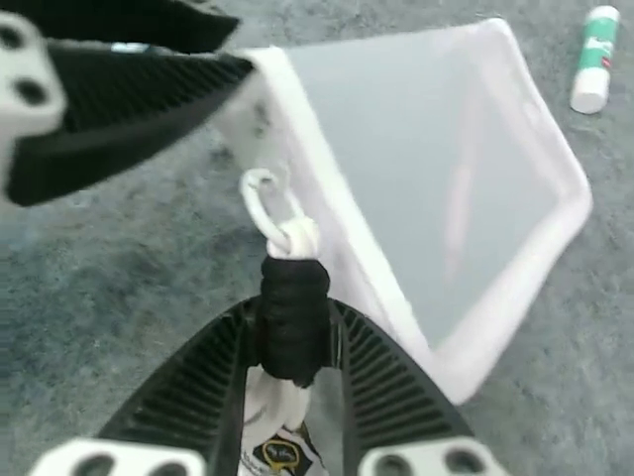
what depth is the point at (x=470, y=404) at
[m]
around 0.227 m
Depth estimate for the point at (x=28, y=224), please. [m]
around 0.211 m
Let me know the depth of the point at (x=494, y=20). [m]
around 0.303 m
depth of the point at (x=88, y=237)
[m]
around 0.214 m
The point at (x=167, y=249) or the point at (x=562, y=239): which one is farther away from the camera?
the point at (x=562, y=239)
Next, the distance between the point at (x=28, y=224) and the point at (x=167, y=249). [m]
around 0.064 m
Calculate the distance from the point at (x=470, y=404) to the point at (x=562, y=239). [m]
around 0.112 m
